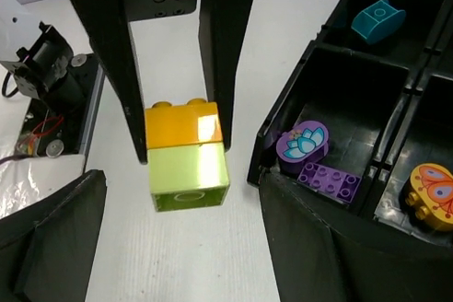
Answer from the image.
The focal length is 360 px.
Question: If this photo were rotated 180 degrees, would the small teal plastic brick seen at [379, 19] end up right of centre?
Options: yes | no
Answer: no

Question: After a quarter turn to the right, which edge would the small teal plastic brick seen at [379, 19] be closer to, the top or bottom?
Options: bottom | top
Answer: bottom

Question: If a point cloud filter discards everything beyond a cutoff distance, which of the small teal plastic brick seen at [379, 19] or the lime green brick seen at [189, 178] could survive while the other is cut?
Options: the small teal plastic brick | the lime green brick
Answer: the lime green brick

